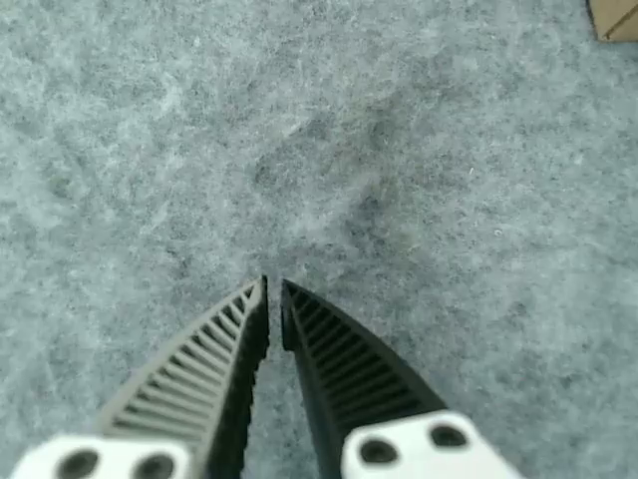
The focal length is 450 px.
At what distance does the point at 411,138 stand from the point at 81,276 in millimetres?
124

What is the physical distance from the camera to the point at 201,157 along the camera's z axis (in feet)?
0.52

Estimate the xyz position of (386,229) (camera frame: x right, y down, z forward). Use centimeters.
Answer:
(2.4, -0.5, 15.8)

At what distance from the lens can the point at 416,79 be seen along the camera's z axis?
170 millimetres

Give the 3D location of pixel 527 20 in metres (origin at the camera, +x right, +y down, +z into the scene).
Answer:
(0.083, -0.088, 0.178)

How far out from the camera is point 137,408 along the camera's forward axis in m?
0.09

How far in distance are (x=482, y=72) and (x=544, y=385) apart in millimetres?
116

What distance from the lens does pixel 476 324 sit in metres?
0.15

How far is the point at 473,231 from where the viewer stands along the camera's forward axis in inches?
6.28

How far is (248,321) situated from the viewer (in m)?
0.11

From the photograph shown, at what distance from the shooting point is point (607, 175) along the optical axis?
16.7cm

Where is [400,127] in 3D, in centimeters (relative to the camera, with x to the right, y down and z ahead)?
(3.1, -4.3, 16.6)

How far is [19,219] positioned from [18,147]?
0.03 meters

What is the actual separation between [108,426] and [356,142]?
12.0 centimetres

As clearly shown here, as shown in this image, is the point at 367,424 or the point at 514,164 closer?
the point at 367,424

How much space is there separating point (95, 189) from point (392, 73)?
4.54 inches

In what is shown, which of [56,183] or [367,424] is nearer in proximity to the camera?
[367,424]

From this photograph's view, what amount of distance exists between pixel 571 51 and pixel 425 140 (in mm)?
72

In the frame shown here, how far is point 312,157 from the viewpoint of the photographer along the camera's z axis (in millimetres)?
162

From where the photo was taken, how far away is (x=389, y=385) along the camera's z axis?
0.09 meters
